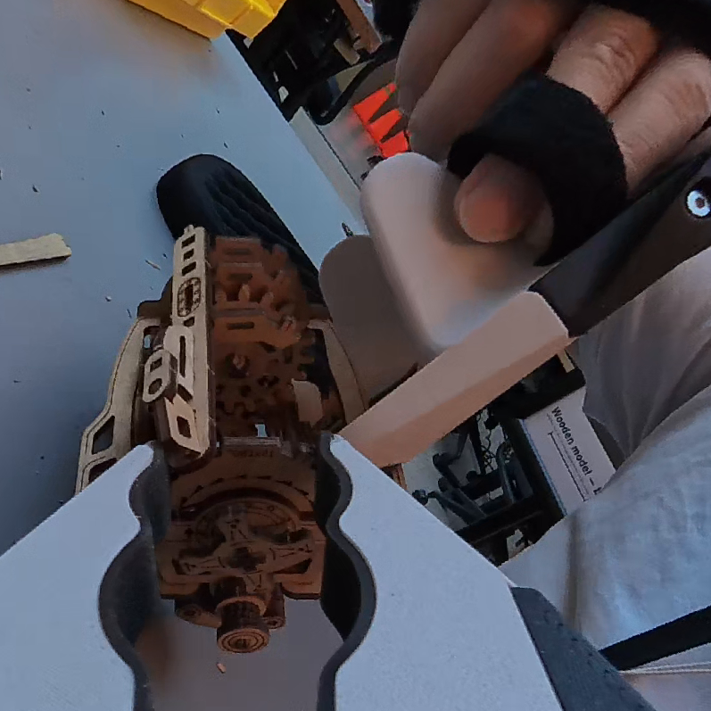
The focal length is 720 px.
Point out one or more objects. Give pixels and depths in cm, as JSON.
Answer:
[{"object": "brown laser-cut wooden model", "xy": [240, 395], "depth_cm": 17.2}]

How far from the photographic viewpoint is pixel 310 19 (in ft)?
6.416

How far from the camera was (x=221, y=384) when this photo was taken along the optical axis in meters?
0.173

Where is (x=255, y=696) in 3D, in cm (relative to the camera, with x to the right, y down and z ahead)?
(-3.0, 10.4, 19.9)

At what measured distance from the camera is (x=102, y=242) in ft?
0.929

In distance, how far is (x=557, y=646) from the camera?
8.4cm

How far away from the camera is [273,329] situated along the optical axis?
179mm

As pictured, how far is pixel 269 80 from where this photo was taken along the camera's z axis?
2.242 m

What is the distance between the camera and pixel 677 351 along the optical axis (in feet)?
1.392

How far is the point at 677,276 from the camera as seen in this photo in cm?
42.5

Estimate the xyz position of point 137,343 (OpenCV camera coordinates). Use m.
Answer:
(-0.056, -0.001, 0.178)
